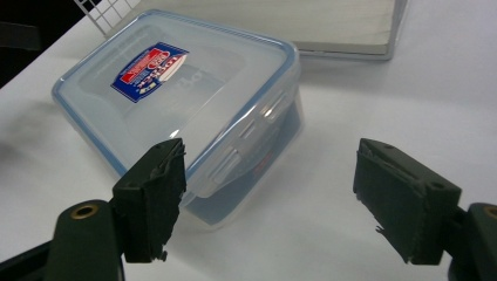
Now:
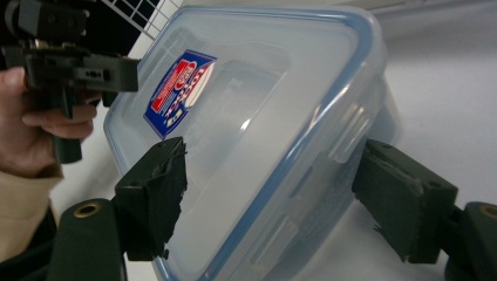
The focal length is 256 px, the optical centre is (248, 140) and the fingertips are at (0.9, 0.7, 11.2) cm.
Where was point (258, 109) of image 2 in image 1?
[215, 94]
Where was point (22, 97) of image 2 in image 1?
out of view
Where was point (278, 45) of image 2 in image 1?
[237, 52]
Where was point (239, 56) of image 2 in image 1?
[205, 55]
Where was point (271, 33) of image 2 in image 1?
[232, 44]
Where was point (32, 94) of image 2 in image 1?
out of view
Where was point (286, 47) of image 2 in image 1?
[242, 54]
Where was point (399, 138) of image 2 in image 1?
[302, 130]
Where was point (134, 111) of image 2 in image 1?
[97, 81]
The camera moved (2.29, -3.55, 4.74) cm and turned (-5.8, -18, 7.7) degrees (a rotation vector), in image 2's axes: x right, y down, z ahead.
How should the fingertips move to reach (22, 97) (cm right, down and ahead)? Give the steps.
Same point in image 1: out of view, so can't triangulate
Depth: about 22.4 cm
Right of the camera = (x - centre x) * depth / focal length = (22 - 248) * 22.4 / 256 = -19.8 cm
Down from the camera = (y - centre y) * depth / focal length = (97 - 140) * 22.4 / 256 = -3.8 cm
Offset = (right, down, depth) - fingertips = (-19.8, -3.8, 22.4) - (0.9, 0.7, 11.2) = (-20.7, -4.5, 11.2) cm
Is that point where the fingertips would close? no
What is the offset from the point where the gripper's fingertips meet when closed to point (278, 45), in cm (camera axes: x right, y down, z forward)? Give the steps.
Same point in image 1: (237, 52)
Lens distortion: small
Without the rotation = (237, 52) rotated by (5.8, 18, -7.7) degrees = (306, 15)
Disparity in y = 15 - 45 = -30 px
Pixels from centre = 15 - 140 = -125 px
Depth = (focal length * move down - pixels from centre * move ahead) / disparity = (256 * (-3.55) - (-125) * 4.74) / (-30) = (-908.8 - (-592.5)) / (-30) = -316.3 / (-30) = 10.5 cm
Right of the camera = (x - centre x) * depth / focal length = (278 - 248) * 10.5 / 256 = 1.2 cm
Down from the camera = (y - centre y) * depth / focal length = (45 - 140) * 10.5 / 256 = -3.9 cm
Offset = (right, down, depth) - fingertips = (1.2, -3.9, 10.5) - (0.9, 0.7, 11.2) = (0.3, -4.6, -0.7) cm
Is that point where the fingertips would close? no
